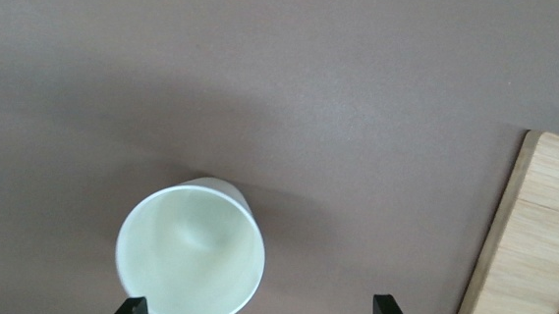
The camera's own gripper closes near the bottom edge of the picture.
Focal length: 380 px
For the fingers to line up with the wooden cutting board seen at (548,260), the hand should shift 209 mm right.
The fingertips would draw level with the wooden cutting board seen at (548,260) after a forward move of 113 mm.
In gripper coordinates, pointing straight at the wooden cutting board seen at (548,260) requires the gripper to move down.
